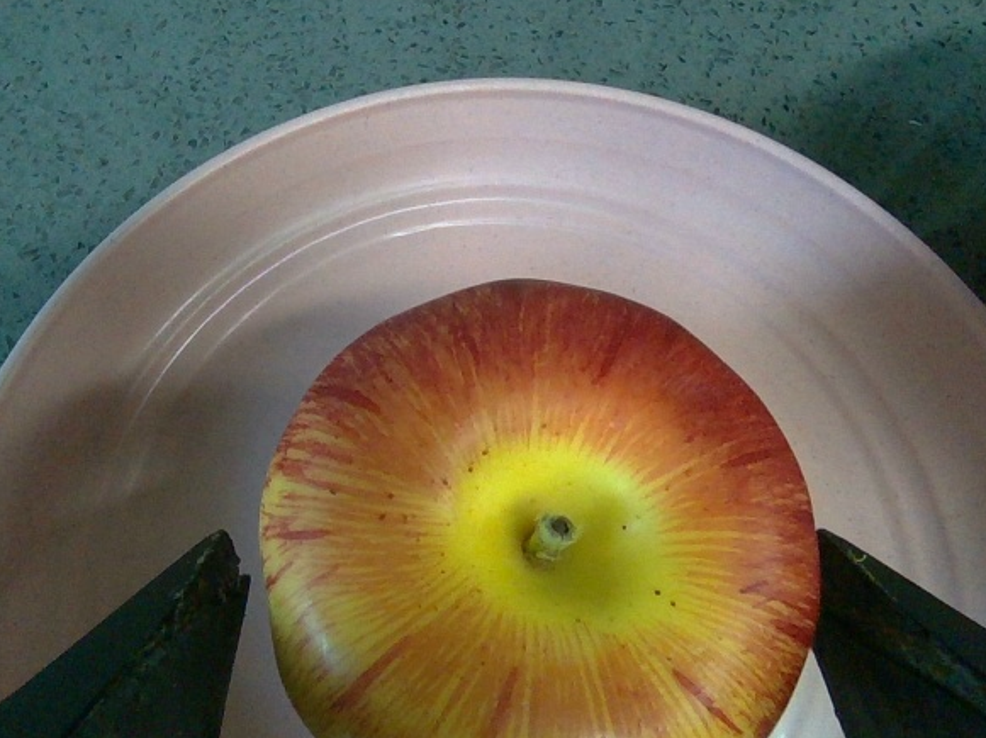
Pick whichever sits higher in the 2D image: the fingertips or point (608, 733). the fingertips
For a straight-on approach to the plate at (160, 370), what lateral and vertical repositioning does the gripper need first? 6.8 cm to the left; 0.5 cm up
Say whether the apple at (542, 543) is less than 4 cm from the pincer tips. yes
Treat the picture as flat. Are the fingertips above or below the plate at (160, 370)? below
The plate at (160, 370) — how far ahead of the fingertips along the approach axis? approximately 4.6 cm
